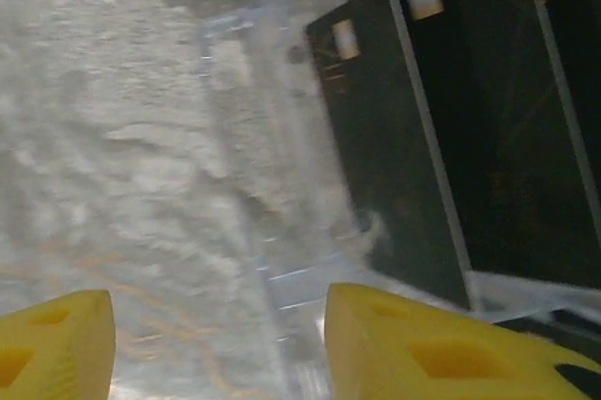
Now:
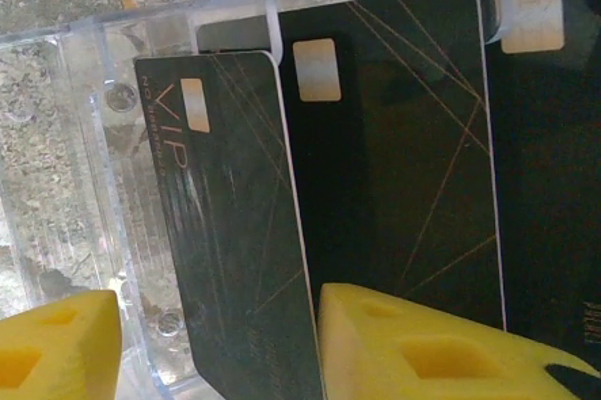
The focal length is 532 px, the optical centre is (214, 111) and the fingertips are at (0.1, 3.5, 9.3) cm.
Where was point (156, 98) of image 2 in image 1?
[319, 48]
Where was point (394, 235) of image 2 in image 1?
[489, 96]
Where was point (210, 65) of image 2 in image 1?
[353, 7]
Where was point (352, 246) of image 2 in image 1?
[467, 111]
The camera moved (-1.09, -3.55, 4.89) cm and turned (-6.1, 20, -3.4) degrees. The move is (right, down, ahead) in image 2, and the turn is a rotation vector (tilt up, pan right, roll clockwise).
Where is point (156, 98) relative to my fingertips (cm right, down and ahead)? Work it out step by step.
Match in image 1: (319, 48)
Lens distortion: small
Corrected for the turn = (319, 48) rotated by (6.1, -20, 3.4) degrees = (137, -9)
Disparity in y = -9 − 98 = -107 px
Pixels from centre = -9 − 111 = -120 px
Depth = (focal length × move down − pixels from centre × move ahead) ÷ disparity = (532 × (-3.55) − (-120) × 4.89) ÷ (-107) = (-1888.6 − (-586.8)) ÷ (-107) = -1301.8 ÷ (-107) = 12.2 cm
Right of the camera = (x − centre x) × depth ÷ focal length = (156 − 214) × 12.2 ÷ 532 = -1.3 cm
Down from the camera = (y − centre y) × depth ÷ focal length = (98 − 111) × 12.2 ÷ 532 = -0.3 cm
Offset = (right, down, depth) − fingertips = (-1.3, -0.3, 12.2) − (0.1, 3.5, 9.3) = (-1.4, -3.8, 2.9) cm
Would closing now pinch that exact spot? no
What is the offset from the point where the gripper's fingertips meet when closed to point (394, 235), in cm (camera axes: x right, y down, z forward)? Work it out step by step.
Match in image 1: (489, 96)
Lens distortion: small
Corrected for the turn = (489, 96) rotated by (6.1, -20, 3.4) degrees = (285, 53)
Disparity in y = 53 − 235 = -182 px
Pixels from centre = 53 − 111 = -58 px
Depth = (focal length × move down − pixels from centre × move ahead) ÷ disparity = (532 × (-3.55) − (-58) × 4.89) ÷ (-182) = (-1888.6 − (-283.62)) ÷ (-182) = -1604.98 ÷ (-182) = 8.8 cm
Right of the camera = (x − centre x) × depth ÷ focal length = (394 − 214) × 8.8 ÷ 532 = 3.0 cm
Down from the camera = (y − centre y) × depth ÷ focal length = (235 − 111) × 8.8 ÷ 532 = 2.1 cm
Offset = (right, down, depth) − fingertips = (3.0, 2.1, 8.8) − (0.1, 3.5, 9.3) = (2.9, -1.4, -0.5) cm
Would closing now pinch that exact spot? maybe
